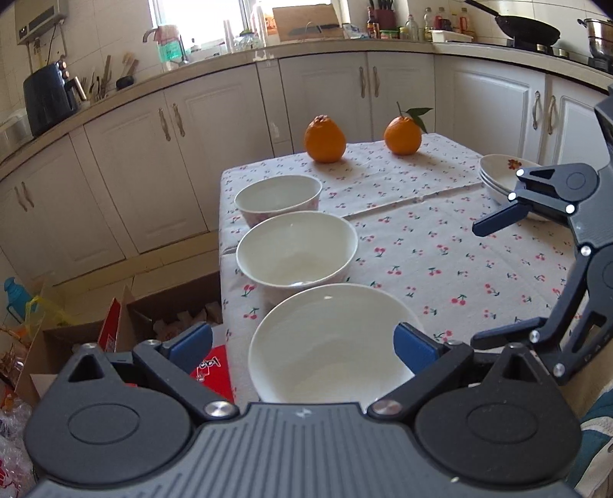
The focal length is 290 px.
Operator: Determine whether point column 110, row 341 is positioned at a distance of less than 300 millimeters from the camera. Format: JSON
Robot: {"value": false}
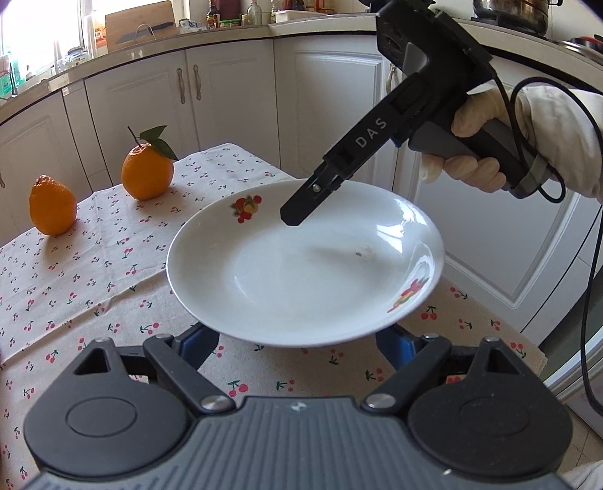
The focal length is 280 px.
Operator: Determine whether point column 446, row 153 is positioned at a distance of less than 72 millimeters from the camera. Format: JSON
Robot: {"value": false}
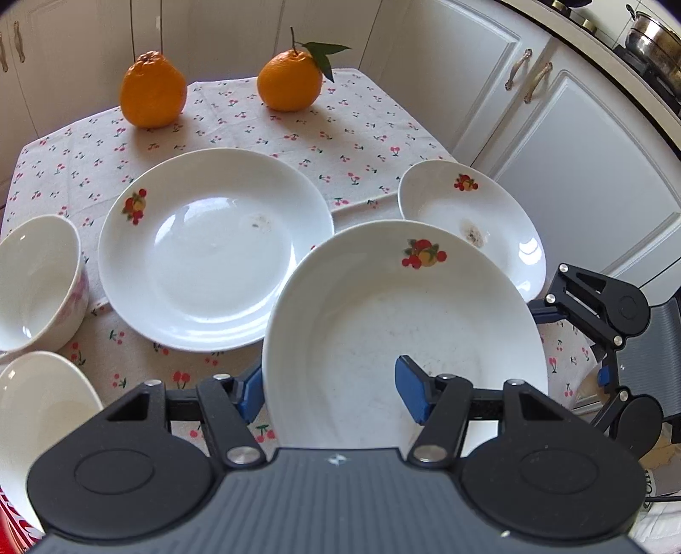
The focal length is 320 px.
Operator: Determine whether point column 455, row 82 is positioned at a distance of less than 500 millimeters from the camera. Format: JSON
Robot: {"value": false}
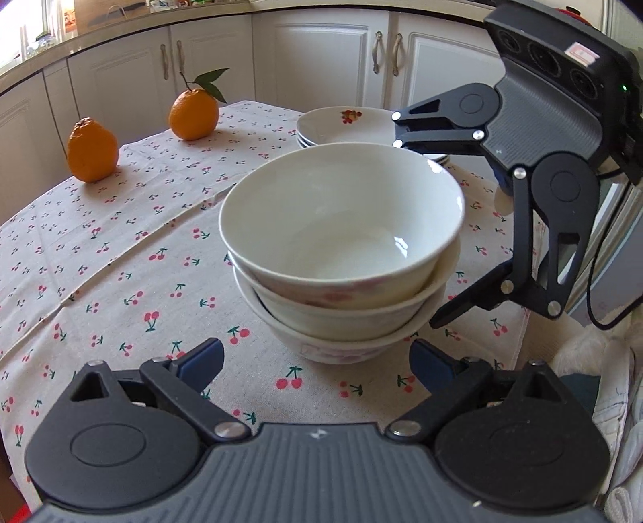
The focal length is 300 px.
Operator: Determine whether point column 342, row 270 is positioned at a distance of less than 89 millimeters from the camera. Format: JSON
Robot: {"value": false}
